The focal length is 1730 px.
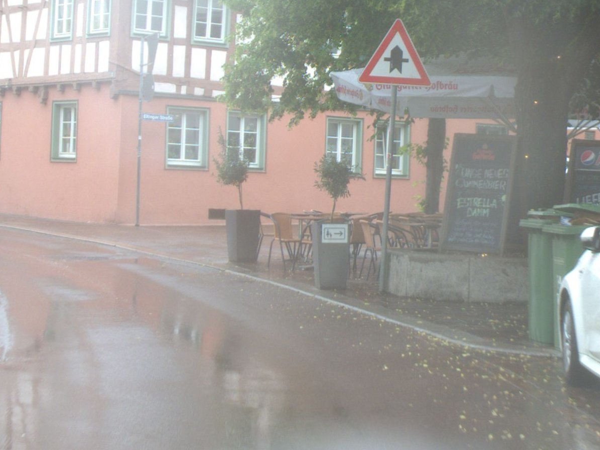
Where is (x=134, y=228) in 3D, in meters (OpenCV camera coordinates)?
(-3.21, 0.07, 33.46)

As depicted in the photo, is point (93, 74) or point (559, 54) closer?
point (559, 54)

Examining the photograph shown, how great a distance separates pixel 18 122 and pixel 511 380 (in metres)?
28.7

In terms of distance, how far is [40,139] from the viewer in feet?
127

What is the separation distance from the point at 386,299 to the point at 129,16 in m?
17.9

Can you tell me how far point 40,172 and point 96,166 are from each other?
245cm

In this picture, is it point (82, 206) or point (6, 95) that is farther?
point (6, 95)

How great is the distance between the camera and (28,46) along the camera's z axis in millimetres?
38825

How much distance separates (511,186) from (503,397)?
7713mm

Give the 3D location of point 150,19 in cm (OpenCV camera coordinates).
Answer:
(-309, -422, 3556)

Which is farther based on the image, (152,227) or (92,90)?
(92,90)

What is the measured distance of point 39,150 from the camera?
38.7 meters

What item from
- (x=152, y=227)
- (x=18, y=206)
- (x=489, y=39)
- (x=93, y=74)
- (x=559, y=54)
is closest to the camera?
(x=559, y=54)

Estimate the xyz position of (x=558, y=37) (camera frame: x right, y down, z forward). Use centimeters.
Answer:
(289, -208, 1933)

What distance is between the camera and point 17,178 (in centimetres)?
3949

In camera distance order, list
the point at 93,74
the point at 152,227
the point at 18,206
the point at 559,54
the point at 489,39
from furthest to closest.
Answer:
the point at 18,206 > the point at 93,74 > the point at 152,227 > the point at 489,39 > the point at 559,54

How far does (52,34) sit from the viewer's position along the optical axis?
37986 millimetres

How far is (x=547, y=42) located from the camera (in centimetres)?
1927

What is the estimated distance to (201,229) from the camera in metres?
34.6

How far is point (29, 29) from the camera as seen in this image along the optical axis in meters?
38.8

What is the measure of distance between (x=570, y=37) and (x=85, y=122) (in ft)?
64.0

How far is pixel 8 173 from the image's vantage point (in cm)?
3979

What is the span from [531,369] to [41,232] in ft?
65.5
